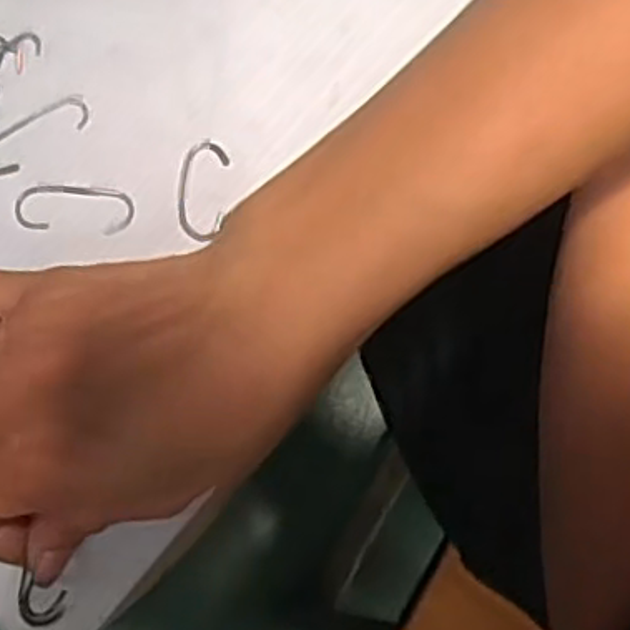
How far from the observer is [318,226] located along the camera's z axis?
0.244 meters

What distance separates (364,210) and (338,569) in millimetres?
839

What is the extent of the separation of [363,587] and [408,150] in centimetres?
84.9

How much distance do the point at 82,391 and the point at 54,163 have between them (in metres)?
0.121

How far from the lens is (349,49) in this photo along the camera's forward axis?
1.193ft

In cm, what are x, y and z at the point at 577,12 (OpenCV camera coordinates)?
(6.0, -6.9, 23.3)

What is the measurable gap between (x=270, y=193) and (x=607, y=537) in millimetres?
119

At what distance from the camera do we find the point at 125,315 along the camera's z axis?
0.844 feet

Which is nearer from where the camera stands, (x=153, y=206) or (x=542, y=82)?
(x=542, y=82)

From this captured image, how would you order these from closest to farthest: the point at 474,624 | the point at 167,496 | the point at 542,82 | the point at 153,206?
the point at 542,82, the point at 167,496, the point at 153,206, the point at 474,624

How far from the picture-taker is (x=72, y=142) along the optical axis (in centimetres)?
34.3

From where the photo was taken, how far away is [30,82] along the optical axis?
1.135 feet

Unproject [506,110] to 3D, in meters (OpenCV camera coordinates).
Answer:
(0.044, -0.047, 0.233)

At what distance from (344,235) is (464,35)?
0.197 feet

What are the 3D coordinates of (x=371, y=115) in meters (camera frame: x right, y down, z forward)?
(0.014, -0.051, 0.255)

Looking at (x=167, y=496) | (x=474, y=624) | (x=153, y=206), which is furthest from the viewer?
(x=474, y=624)

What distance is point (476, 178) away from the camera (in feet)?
0.772

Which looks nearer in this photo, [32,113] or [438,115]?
[438,115]

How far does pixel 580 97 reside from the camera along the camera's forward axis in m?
0.233

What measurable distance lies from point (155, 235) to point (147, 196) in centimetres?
1.4

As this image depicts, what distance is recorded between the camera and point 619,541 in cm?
25.3

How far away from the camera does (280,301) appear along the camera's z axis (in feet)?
0.806
